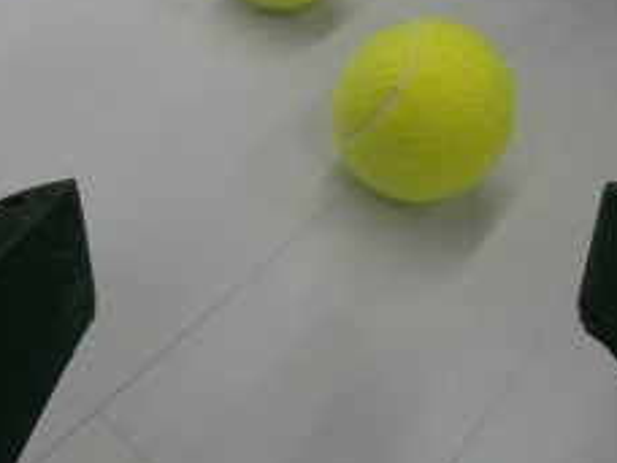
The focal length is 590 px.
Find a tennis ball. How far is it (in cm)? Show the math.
Position in the image: (426, 98)
Edge pixels: (423, 20), (423, 201)
Size in the image = 201 - 20 = 181 px
True size ≈ 6.2 cm
Distance = focal length * true size / size in the image = 590 * 6.2 / 181 = 20.2 cm
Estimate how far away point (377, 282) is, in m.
0.213
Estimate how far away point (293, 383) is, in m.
0.188
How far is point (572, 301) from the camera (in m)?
0.212
